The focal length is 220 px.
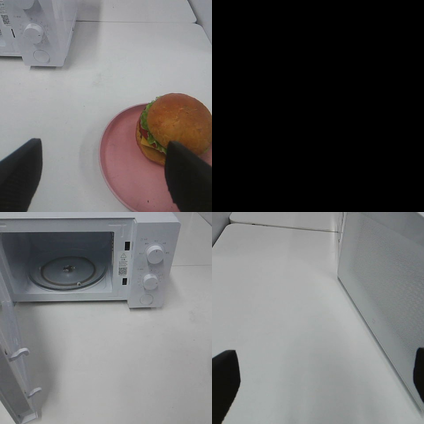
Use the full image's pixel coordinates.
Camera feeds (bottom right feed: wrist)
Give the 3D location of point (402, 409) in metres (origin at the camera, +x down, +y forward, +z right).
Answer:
(0.143, 0.347, 0.133)

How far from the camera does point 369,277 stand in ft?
1.314

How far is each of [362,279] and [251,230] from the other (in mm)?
442

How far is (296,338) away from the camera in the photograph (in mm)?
428

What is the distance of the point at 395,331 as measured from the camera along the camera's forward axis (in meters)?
0.358

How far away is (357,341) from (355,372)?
66 mm

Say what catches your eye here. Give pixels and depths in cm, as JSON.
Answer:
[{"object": "microwave door", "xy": [400, 296], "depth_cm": 32.5}]

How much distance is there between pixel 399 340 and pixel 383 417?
0.121 m

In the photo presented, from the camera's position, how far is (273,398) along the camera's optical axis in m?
0.353

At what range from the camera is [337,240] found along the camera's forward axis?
0.671 meters

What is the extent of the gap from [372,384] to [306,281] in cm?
29.1

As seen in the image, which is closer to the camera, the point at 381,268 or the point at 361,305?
the point at 381,268

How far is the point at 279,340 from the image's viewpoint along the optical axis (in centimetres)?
42.5

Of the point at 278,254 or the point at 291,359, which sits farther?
the point at 278,254

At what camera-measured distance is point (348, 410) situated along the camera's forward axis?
1.130ft

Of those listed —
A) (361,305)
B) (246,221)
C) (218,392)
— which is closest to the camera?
(218,392)

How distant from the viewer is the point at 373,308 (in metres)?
0.410

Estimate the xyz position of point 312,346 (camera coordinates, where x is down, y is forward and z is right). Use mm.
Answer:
(55, 417, -10)
